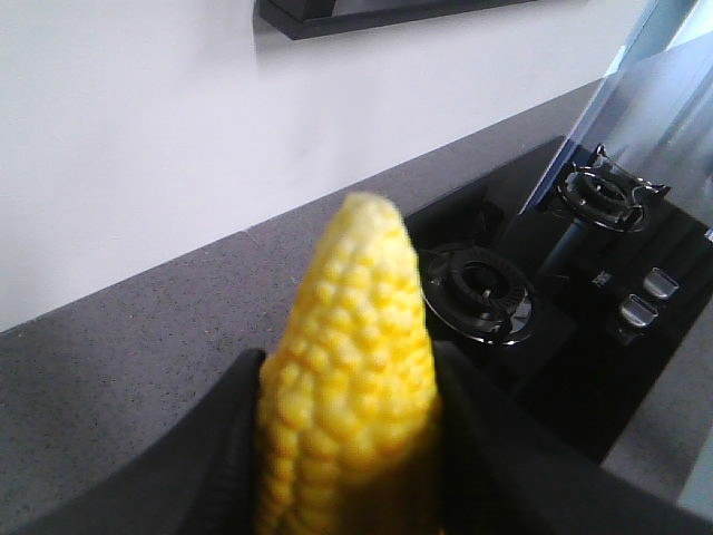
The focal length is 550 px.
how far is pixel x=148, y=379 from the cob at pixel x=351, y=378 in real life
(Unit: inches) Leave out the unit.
21.0
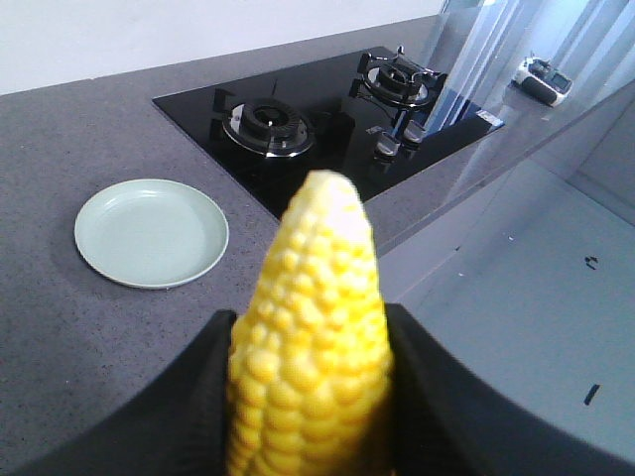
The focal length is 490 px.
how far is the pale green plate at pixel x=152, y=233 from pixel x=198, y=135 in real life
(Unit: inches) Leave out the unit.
9.9
